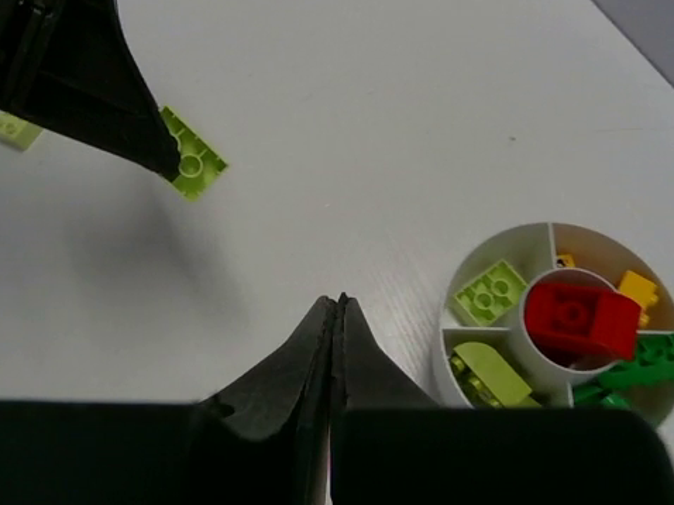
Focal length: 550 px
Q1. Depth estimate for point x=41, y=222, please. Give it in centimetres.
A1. Roughly 49.2 centimetres.

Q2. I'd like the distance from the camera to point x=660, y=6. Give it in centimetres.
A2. Depth: 48.6 centimetres.

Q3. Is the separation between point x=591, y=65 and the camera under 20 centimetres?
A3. No.

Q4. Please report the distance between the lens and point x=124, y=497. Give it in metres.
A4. Estimated at 0.031 metres.

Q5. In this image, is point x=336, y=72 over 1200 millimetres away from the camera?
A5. No.

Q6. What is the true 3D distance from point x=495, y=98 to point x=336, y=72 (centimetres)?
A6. ~15.6 centimetres

